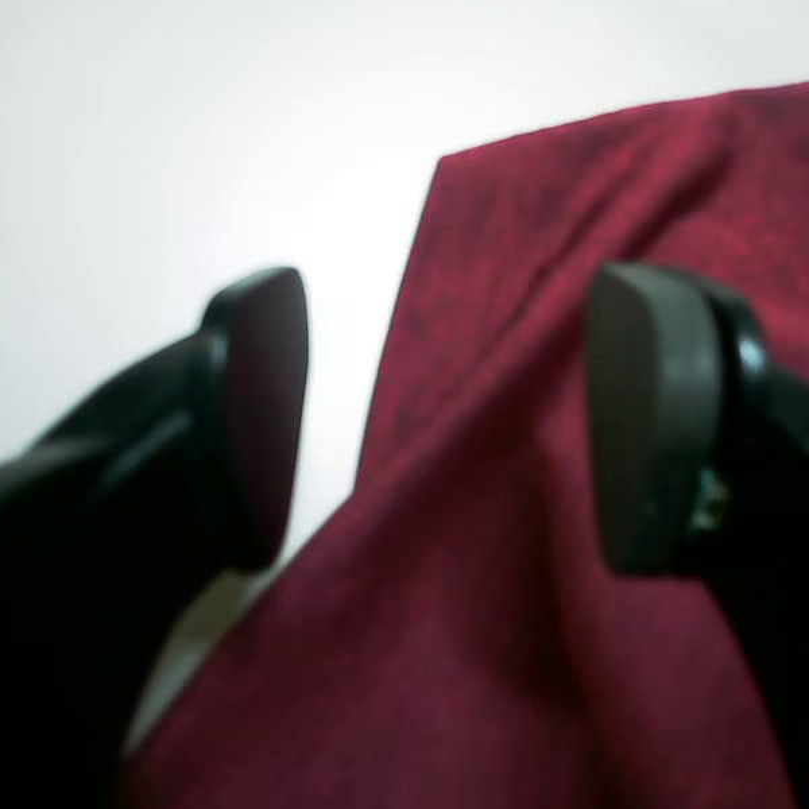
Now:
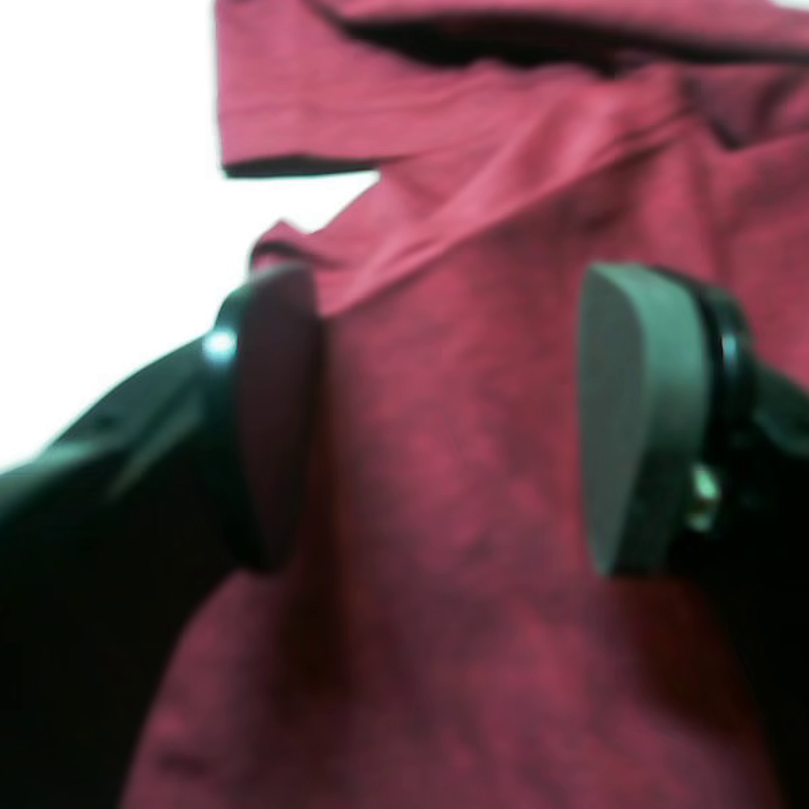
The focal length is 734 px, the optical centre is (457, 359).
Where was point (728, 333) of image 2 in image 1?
on the gripper
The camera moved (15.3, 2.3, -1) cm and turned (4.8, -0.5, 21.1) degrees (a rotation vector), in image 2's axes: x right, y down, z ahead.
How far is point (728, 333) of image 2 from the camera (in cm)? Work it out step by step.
Match in image 1: it moves with the camera, so can't triangulate
Depth ≈ 8.4 cm
